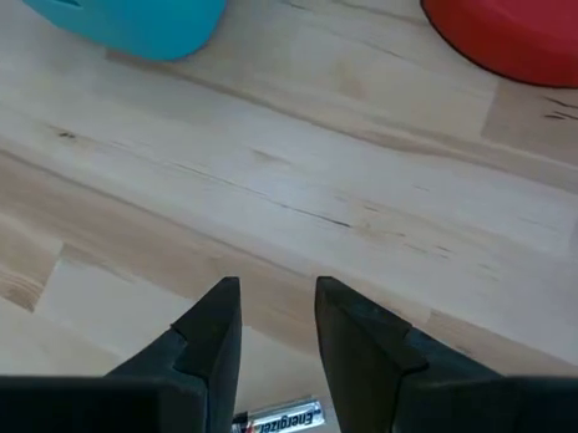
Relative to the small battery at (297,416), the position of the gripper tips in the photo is higher.
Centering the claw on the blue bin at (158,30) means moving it 4.8 centimeters left and 7.7 centimeters up.
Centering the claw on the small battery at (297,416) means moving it 1.7 centimeters right and 8.9 centimeters down.
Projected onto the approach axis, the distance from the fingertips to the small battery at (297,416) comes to 4.7 centimeters.
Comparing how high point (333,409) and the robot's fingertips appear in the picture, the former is lower.
